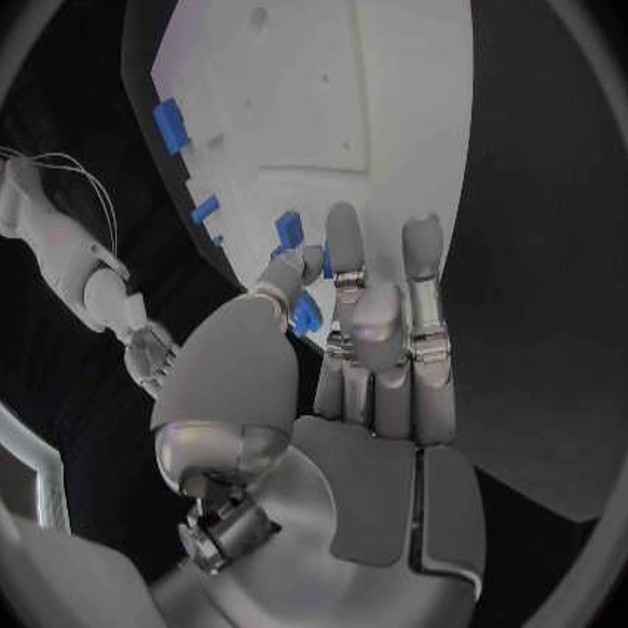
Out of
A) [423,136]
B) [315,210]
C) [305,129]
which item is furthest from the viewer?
[315,210]

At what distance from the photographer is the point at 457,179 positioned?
0.07 meters

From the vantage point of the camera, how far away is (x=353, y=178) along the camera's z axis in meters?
0.11

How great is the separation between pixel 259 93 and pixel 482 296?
6.93 inches

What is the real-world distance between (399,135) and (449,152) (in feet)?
0.08

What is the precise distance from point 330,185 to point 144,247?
1.14 meters

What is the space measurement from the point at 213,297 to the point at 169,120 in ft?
3.26

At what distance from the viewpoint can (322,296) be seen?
209mm

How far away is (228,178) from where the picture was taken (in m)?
0.19

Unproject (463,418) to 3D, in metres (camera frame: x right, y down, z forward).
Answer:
(0.165, 0.094, 0.176)

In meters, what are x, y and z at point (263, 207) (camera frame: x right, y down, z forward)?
(-0.049, -0.083, 0.182)

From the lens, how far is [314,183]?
4.91 inches

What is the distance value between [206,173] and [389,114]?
0.799 feet

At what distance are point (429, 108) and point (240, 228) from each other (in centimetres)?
23.7

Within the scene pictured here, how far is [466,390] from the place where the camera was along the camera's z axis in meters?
0.15

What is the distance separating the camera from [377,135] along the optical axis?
0.08 m

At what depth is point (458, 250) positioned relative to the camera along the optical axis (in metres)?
0.10

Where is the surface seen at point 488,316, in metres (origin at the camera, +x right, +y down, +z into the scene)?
(0.113, 0.003, 0.102)

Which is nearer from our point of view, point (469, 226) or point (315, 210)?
point (469, 226)

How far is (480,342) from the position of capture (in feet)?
0.38

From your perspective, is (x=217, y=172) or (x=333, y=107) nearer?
(x=333, y=107)

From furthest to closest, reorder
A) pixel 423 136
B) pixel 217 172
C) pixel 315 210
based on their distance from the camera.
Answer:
1. pixel 217 172
2. pixel 315 210
3. pixel 423 136
